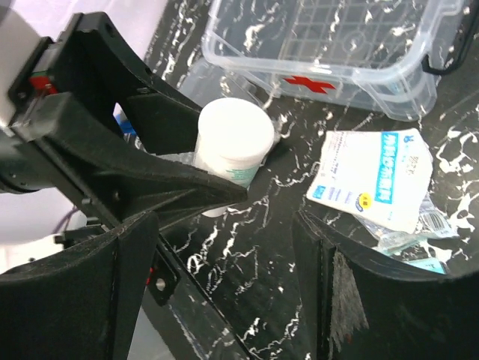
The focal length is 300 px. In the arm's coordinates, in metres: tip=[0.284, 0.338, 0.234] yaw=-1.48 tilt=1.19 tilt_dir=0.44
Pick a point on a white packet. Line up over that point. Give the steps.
White packet: at (373, 176)
Going straight down, the gripper lands at: (357, 226)
Offset right in the image ≈ 0.027 m
Offset up in the image ≈ 0.047 m
Image right, in the arm's axes = (cos(yaw), sin(yaw)) = (cos(-1.48), sin(-1.48)) = (0.091, -0.996)
Image up, in the arm's axes = (-sin(yaw), cos(yaw)) = (0.996, 0.091)
Move = offset right × image right + offset up × image up = 0.027 × (0.091, -0.996) + 0.047 × (0.996, 0.091) = (0.049, -0.023) m
Target = tip + move = (0.284, 0.338) + (0.049, -0.023) = (0.333, 0.315) m
Distance to move = √(0.049² + (-0.023)²) = 0.054 m
Lined up already (within 0.02 m)? 0.054 ≥ 0.02, so no
